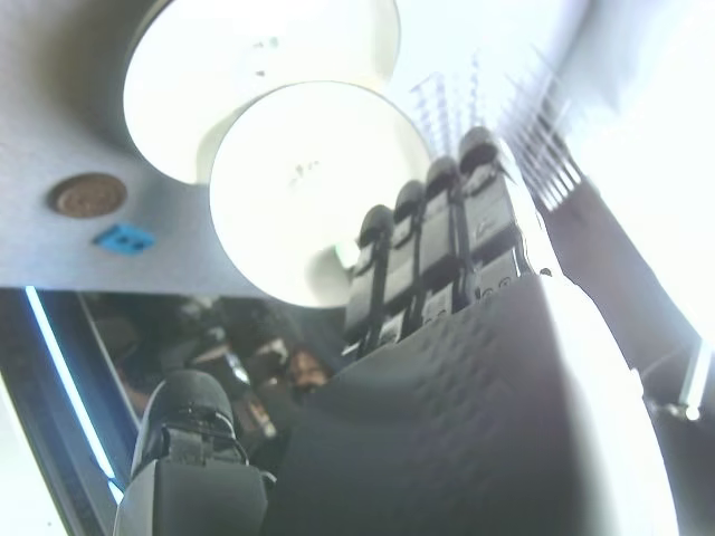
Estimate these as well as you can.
what's the real distance the point at 45,172 to the point at 447,89
(in cm) Round it.
~36 cm
In three-dimensional space, how far apart are the point at 120,179 and the point at 665,121, in cm? Round it.
~59 cm
Estimate depth: the point at 45,96. (in cm) Round it.
~19 cm
Is the camera more than 10 cm away from the point at 45,172?
Yes
depth check: the point at 665,121 vs the point at 136,111, which is farther
The point at 665,121
What is the distance between the camera and the point at 610,235, in cm? Round it.
~74 cm
What distance separates the point at 120,179 from the camera, in cm? Round it.
~27 cm
Give me the depth of the point at 447,89. (in cm) Round it.
~40 cm
